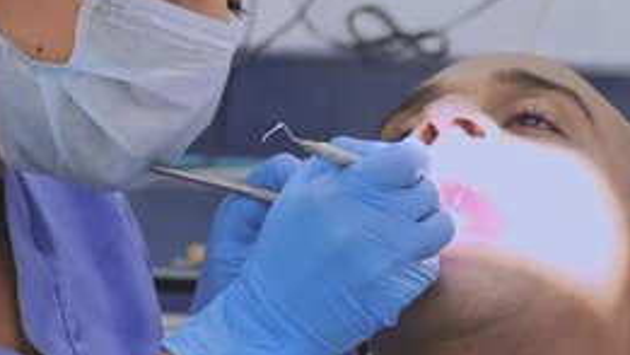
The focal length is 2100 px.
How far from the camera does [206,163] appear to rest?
2755mm

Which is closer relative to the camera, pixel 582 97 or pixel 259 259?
pixel 259 259

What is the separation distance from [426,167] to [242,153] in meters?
1.32

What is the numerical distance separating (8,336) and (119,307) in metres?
0.16

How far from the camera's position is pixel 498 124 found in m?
1.67

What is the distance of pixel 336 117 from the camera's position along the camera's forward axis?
2747mm

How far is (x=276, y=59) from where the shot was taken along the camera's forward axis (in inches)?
108

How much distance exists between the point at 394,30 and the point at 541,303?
3.99ft

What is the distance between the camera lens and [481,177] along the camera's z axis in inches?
64.0

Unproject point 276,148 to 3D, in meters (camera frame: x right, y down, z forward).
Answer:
(-0.05, -0.04, 2.79)

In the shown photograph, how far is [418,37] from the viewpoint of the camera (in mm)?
2763

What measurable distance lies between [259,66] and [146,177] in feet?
3.94

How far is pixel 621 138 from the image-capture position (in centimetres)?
169

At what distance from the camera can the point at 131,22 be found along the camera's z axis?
143 cm

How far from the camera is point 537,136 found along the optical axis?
65.7 inches

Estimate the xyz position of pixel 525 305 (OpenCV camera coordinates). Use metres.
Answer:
(0.16, 0.10, 1.60)

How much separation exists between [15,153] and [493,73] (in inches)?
16.9

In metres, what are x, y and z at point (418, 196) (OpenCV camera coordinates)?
(0.07, 0.01, 1.44)

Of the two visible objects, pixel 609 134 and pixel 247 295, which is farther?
pixel 609 134

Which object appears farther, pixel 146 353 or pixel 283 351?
pixel 146 353

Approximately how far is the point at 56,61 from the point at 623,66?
1452 mm
